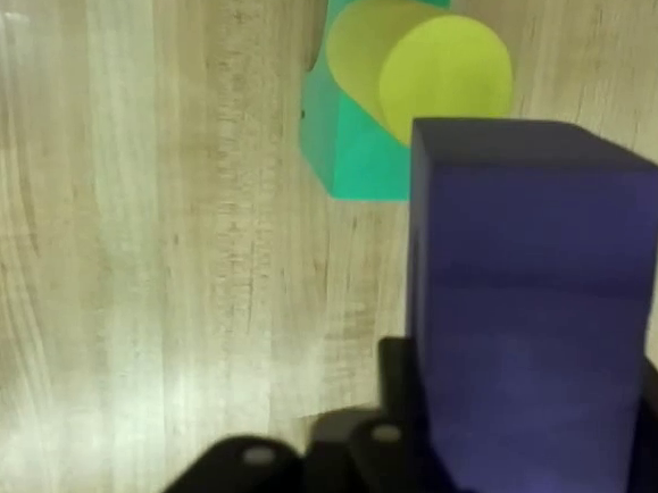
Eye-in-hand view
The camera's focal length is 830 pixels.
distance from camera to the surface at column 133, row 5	35.6 centimetres
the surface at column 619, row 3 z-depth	39.4 centimetres
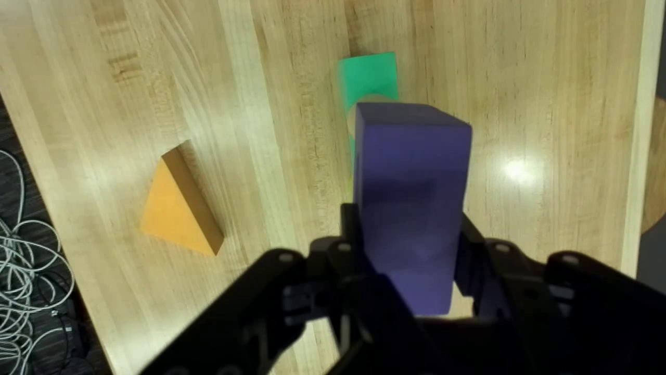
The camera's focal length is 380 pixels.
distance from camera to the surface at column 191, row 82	34.6 centimetres
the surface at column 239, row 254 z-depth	40.0 centimetres
